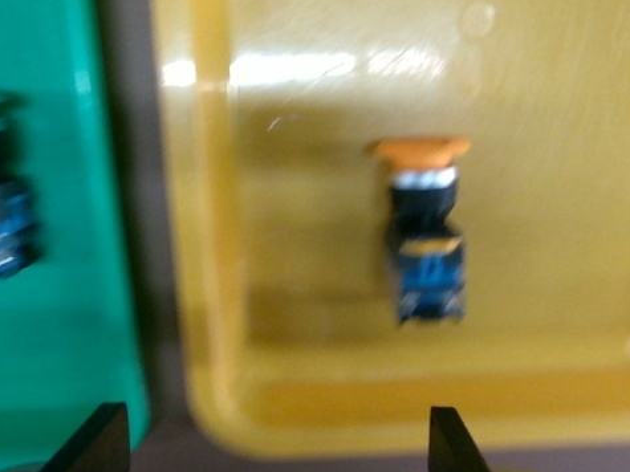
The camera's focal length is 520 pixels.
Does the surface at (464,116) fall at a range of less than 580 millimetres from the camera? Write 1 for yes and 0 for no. 1
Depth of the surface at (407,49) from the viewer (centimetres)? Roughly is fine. Roughly 22 centimetres.
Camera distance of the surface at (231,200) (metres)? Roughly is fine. Roughly 0.24 metres.
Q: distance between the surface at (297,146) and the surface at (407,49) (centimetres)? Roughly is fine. Roughly 6 centimetres.
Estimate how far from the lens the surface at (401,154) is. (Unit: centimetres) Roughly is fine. Roughly 21 centimetres.
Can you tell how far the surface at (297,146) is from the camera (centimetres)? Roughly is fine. Roughly 23 centimetres.
